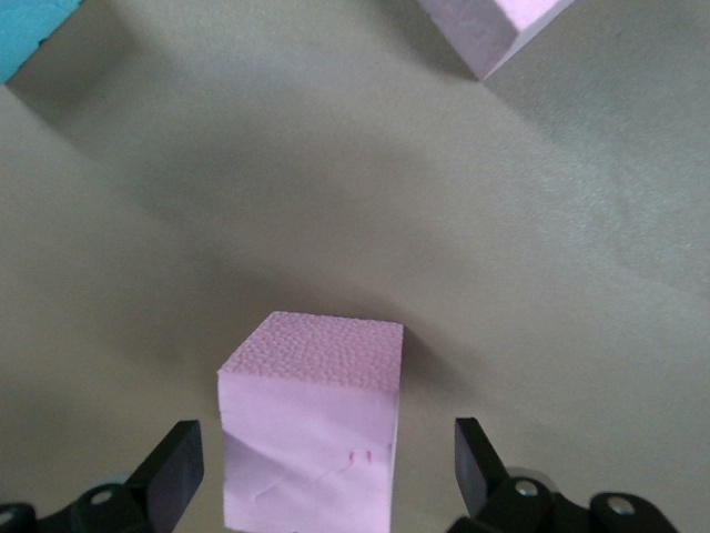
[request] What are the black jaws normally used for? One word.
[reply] Gripping
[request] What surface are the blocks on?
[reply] The blocks are on a plain, smooth greyish-beige surface.
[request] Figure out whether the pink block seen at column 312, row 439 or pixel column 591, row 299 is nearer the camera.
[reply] The pink block seen at column 312, row 439.
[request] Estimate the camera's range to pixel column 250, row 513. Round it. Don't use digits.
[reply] Fifteen centimetres.
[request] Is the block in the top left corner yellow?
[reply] No, the block in the top left corner is blue.
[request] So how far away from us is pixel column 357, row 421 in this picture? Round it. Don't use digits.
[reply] Thirteen centimetres.
